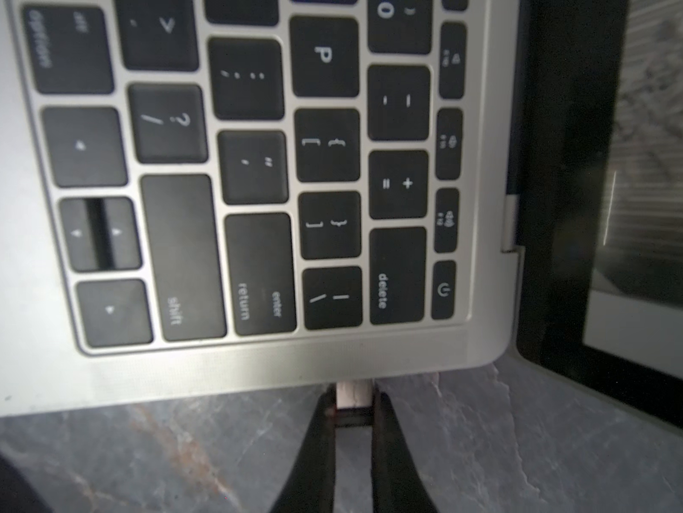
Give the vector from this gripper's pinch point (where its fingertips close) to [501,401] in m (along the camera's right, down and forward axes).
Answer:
(0.055, 0.001, 0.008)

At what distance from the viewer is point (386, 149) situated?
0.243 feet

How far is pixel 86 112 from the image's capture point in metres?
0.065

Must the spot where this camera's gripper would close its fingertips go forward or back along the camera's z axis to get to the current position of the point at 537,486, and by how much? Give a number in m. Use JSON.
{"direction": "forward", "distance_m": 0.018}

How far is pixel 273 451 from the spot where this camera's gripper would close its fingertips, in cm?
2.8

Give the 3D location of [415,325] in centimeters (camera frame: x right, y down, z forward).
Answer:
(2.2, 1.8, 8.3)

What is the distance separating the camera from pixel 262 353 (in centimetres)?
8.0

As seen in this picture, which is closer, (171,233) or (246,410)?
(171,233)

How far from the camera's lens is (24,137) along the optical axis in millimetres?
64

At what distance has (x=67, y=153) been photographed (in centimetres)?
6.6

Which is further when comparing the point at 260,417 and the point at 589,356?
the point at 260,417

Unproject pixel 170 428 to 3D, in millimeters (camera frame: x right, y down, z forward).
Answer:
(-53, 50, 93)

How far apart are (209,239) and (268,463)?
7.4cm

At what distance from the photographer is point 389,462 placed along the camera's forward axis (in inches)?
2.71

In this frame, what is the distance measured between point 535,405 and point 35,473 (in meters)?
0.165

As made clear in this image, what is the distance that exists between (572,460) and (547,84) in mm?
130

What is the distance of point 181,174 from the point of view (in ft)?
0.227

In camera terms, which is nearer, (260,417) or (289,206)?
(289,206)

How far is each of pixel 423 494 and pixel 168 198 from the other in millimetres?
85

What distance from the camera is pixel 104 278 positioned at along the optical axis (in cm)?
7.2

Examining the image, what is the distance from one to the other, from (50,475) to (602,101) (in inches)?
7.11

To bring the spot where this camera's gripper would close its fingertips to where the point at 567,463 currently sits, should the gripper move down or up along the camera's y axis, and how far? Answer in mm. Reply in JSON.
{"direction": "down", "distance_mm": 28}

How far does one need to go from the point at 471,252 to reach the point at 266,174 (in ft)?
0.195

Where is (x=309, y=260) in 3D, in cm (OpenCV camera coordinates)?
(-0.8, 0.1, 7.6)

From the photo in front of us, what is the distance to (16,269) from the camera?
70mm
